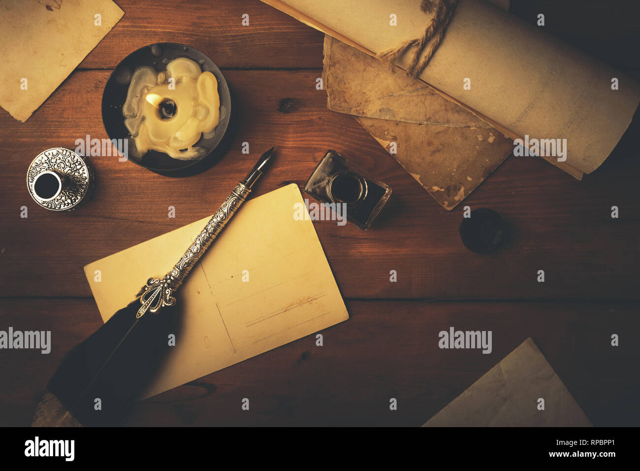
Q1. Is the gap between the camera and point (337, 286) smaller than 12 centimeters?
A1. No

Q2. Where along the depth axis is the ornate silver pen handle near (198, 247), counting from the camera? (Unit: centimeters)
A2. 27.5 centimeters

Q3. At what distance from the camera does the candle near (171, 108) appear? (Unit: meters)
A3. 0.263 meters

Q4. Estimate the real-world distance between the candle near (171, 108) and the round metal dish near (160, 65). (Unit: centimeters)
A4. 2.6 centimeters

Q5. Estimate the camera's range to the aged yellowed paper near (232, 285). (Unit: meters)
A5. 0.285 meters

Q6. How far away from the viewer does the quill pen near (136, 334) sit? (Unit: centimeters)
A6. 27.2 centimeters

